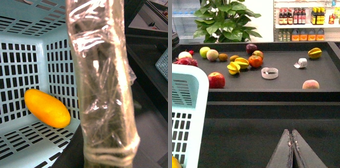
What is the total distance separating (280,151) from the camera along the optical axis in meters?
0.08

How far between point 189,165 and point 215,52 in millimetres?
1121

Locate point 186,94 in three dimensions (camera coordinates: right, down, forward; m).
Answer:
(-0.152, 0.024, 0.436)

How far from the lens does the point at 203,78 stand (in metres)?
0.36

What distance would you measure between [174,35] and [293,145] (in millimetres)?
1713

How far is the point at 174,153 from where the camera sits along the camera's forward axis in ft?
1.53

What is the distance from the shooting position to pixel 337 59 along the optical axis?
3.752ft

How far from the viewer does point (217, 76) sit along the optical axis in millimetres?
1021

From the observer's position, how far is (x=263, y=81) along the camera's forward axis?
3.530 feet

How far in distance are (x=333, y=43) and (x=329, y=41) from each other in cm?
4.7

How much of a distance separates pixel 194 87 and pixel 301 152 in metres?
0.35

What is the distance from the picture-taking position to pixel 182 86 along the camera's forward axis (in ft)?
1.32

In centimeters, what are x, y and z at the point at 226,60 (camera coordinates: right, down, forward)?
(-20.4, -15.8, 135.7)

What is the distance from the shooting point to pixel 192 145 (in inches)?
12.39

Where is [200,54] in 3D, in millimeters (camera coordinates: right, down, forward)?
(-423, -227, 1519)

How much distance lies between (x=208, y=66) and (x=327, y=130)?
2.849 feet

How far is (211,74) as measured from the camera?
1040 millimetres

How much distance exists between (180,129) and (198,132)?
0.670 feet
